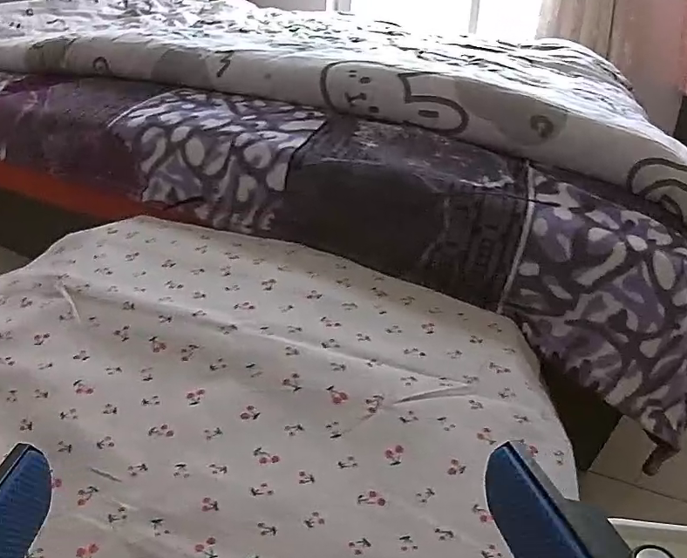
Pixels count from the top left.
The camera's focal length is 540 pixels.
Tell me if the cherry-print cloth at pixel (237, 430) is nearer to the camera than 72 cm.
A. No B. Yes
B. Yes
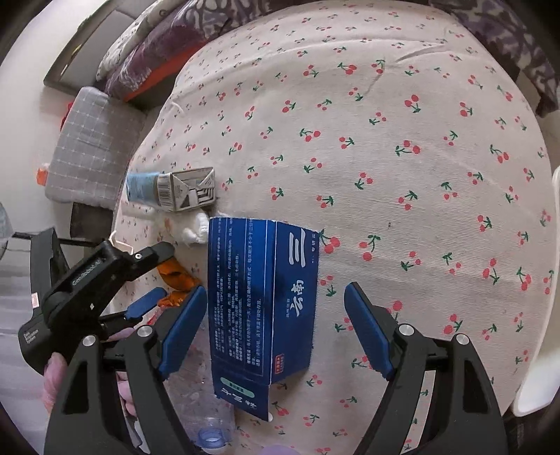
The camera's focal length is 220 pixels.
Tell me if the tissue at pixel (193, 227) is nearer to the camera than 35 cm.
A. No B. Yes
B. Yes
